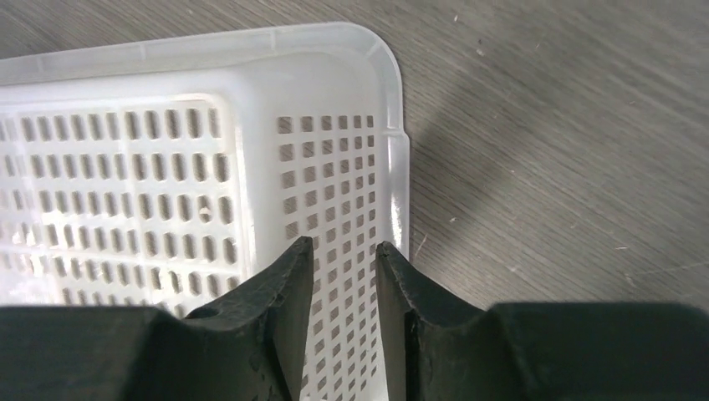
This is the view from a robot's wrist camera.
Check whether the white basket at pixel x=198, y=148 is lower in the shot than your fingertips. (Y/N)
N
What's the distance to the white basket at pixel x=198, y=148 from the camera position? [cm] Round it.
13 cm
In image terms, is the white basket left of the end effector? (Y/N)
Y
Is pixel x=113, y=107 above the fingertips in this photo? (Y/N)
Y
